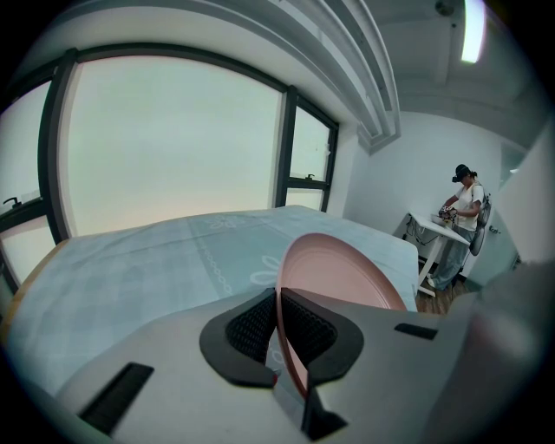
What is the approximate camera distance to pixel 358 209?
88.72 inches

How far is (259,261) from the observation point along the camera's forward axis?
0.31 meters

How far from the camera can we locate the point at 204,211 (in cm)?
88.5

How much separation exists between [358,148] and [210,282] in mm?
2159

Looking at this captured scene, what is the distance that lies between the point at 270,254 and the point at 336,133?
1949 millimetres

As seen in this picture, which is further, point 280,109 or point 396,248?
point 280,109

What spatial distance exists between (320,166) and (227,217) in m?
1.49

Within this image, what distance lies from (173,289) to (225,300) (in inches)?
4.08

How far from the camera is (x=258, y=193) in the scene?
1.17 metres

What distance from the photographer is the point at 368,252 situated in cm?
38.1

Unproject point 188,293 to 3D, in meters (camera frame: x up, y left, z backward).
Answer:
(-0.125, 0.155, -0.189)

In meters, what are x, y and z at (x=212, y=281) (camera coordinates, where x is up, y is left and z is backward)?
(-0.113, 0.125, -0.227)

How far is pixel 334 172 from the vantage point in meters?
1.68

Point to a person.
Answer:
(468, 207)

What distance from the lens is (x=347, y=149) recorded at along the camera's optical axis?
148.4 cm

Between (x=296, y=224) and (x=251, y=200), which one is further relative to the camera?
(x=251, y=200)

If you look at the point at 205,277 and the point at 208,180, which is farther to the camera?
the point at 208,180

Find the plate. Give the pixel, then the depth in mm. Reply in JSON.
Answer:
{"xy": [339, 273], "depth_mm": 176}

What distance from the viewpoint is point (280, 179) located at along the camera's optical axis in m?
1.18
